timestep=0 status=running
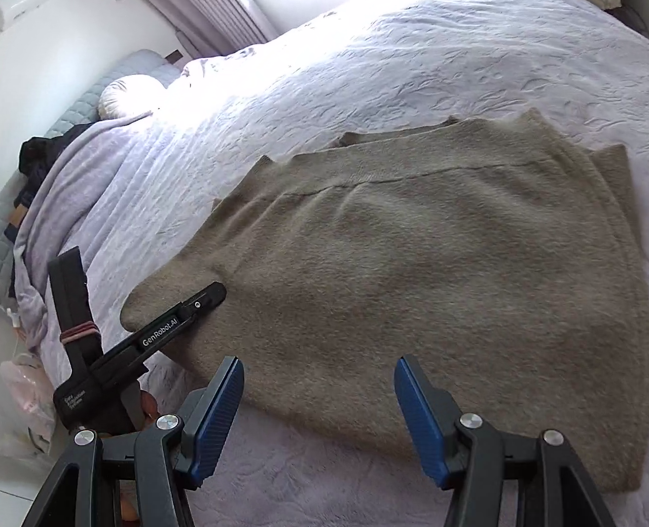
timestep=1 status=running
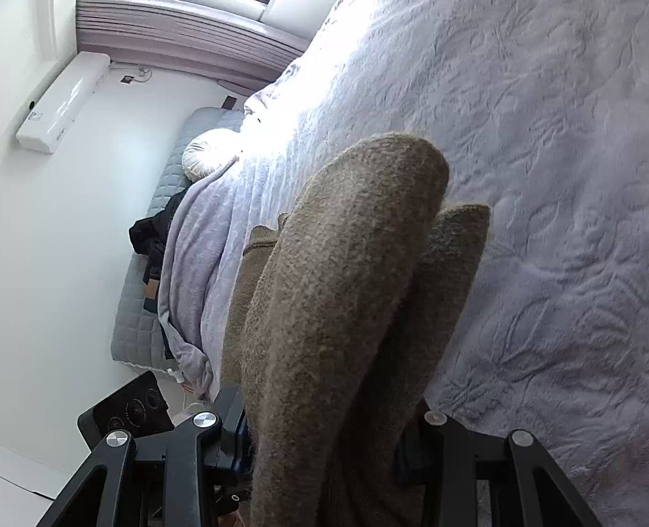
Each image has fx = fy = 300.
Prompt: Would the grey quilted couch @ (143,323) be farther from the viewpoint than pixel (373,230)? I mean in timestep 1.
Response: Yes.

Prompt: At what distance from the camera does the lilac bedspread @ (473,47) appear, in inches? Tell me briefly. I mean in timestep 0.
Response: Approximately 11.9in.

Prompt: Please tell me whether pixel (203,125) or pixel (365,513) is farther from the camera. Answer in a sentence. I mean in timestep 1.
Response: Pixel (203,125) is more distant.

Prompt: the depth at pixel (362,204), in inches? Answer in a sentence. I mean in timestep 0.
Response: It's 9.2in away.

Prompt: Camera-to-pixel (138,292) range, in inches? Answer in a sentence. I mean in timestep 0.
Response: I'd say 10.6in.

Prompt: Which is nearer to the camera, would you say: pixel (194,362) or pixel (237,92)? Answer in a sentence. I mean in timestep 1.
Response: That's pixel (194,362).

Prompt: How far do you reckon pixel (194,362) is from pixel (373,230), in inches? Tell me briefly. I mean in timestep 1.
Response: Roughly 41.5in in a straight line.

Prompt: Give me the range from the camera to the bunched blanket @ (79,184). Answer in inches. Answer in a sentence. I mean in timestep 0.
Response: It's roughly 29.1in from the lens.

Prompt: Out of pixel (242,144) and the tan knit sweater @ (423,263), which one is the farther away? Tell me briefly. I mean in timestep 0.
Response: Farther: pixel (242,144)

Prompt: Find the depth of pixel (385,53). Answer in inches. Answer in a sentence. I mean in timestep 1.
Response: I'd say 14.9in.

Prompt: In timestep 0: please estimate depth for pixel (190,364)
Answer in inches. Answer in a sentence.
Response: It's roughly 8.9in from the lens.

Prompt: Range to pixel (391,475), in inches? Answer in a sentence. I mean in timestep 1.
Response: The camera is 2.7in from pixel (391,475).

